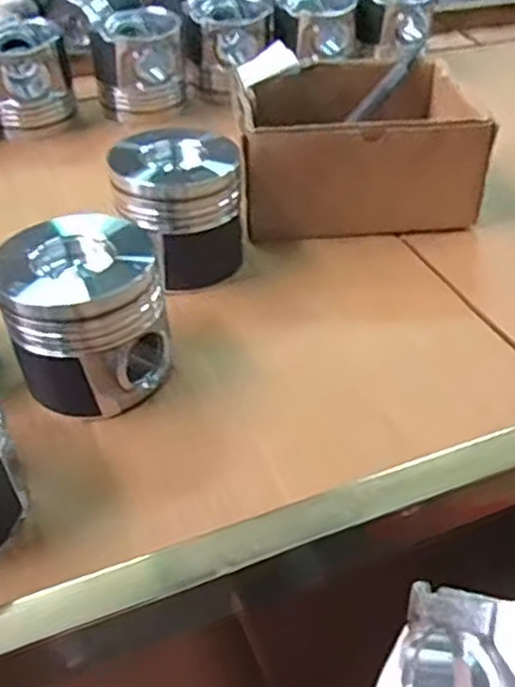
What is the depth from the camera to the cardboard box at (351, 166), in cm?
62.9
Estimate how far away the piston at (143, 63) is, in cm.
76.6
